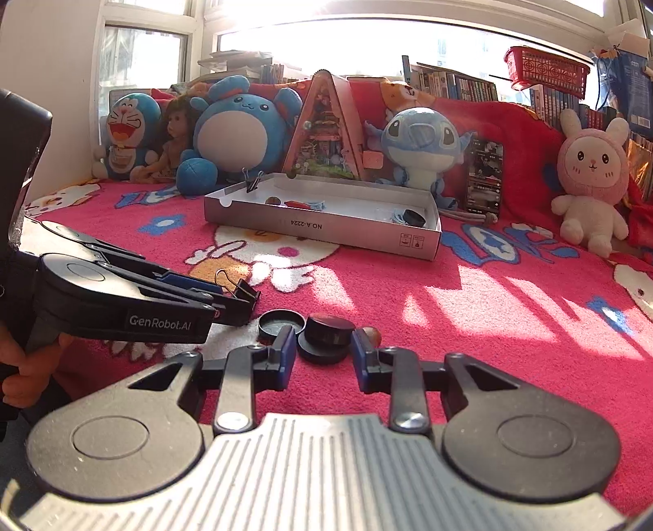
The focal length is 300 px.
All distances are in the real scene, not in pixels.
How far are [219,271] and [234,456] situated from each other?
0.245 meters

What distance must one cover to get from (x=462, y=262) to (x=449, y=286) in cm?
6.4

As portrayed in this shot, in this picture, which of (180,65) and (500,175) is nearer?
(500,175)

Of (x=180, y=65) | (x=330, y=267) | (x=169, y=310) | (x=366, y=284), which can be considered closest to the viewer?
(x=169, y=310)

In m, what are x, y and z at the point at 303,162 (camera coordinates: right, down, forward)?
(-0.039, -0.195, 0.588)

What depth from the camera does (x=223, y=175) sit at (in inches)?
23.80

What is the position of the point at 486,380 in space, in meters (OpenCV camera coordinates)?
(0.046, 0.034, 0.073)

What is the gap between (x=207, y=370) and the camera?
0.279 ft

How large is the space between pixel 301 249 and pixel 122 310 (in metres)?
0.243

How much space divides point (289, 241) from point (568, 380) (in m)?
0.312

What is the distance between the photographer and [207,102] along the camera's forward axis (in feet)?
1.868

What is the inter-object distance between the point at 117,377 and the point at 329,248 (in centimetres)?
25.1

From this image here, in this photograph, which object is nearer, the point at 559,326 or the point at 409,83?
the point at 559,326

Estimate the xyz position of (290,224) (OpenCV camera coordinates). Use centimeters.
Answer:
(-3.8, -4.2, 35.7)

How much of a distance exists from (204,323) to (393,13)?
94.0cm

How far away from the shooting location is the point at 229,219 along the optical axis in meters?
0.380

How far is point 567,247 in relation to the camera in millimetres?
388

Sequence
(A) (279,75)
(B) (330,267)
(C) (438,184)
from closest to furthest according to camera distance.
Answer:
(B) (330,267)
(C) (438,184)
(A) (279,75)

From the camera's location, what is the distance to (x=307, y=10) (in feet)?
2.362

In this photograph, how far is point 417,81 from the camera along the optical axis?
59.2cm

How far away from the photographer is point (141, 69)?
712 mm

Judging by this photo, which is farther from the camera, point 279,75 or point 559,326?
point 279,75

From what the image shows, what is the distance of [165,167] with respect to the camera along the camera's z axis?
25.77 inches
